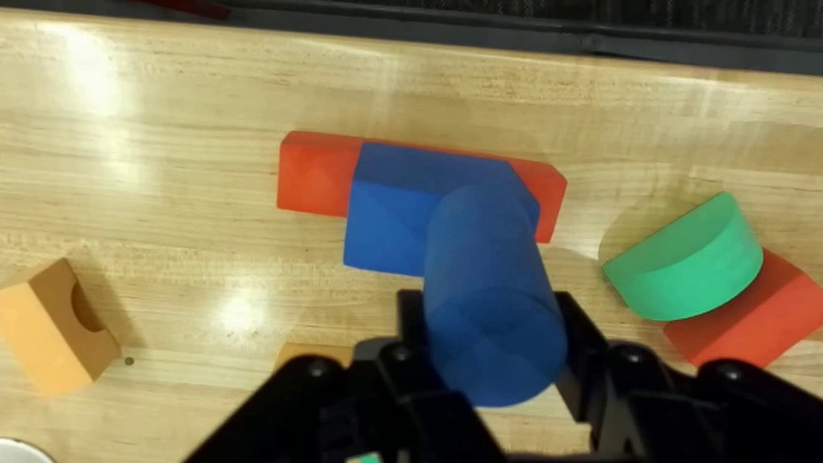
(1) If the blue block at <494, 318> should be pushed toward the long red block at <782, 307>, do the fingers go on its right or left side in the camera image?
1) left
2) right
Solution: 1
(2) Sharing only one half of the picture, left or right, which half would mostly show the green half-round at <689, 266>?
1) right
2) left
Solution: 1
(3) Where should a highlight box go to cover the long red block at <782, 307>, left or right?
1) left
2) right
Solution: 2
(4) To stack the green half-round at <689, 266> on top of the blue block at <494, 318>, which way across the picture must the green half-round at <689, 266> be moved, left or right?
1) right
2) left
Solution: 2
